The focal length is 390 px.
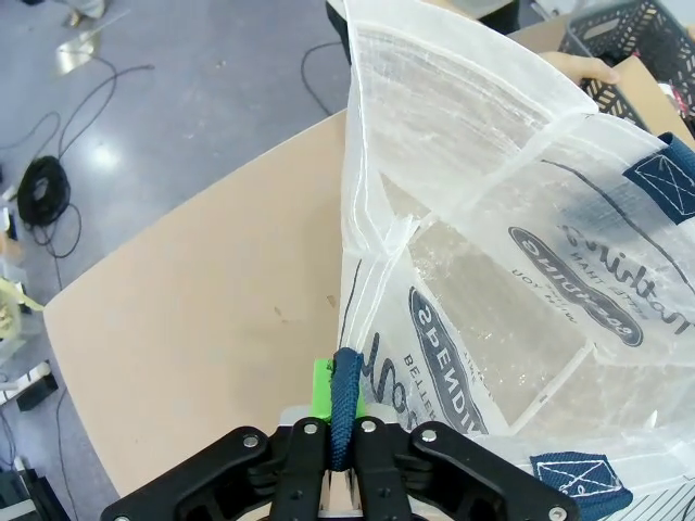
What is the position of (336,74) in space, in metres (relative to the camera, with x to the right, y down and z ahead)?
(-0.038, -0.748, 1.427)

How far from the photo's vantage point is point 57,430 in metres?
1.33

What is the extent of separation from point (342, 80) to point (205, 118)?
56.3 centimetres

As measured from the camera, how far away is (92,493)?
4.178 feet

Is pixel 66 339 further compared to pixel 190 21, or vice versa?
pixel 190 21

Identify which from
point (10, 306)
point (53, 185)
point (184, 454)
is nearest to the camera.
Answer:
point (184, 454)

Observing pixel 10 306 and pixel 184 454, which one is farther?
pixel 10 306

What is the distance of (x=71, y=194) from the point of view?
1462 mm

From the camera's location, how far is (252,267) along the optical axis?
0.41 meters

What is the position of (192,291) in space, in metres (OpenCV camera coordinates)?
(-0.170, 0.029, 0.417)

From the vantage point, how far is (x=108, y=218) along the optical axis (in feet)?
4.65

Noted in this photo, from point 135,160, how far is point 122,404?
135.0cm

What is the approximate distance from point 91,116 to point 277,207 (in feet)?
5.62

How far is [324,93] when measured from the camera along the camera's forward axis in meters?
1.41

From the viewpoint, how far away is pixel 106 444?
1.302 feet

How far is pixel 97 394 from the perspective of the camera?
40.8 centimetres

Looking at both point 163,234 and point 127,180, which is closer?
point 163,234

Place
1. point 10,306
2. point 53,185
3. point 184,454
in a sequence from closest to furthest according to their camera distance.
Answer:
point 184,454 < point 10,306 < point 53,185

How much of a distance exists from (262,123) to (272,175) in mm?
1102

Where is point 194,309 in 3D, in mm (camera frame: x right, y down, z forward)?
(-166, 49, 413)

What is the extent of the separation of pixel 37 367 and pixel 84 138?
1073 millimetres

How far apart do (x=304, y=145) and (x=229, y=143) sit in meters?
1.11

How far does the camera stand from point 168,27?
156.8 cm
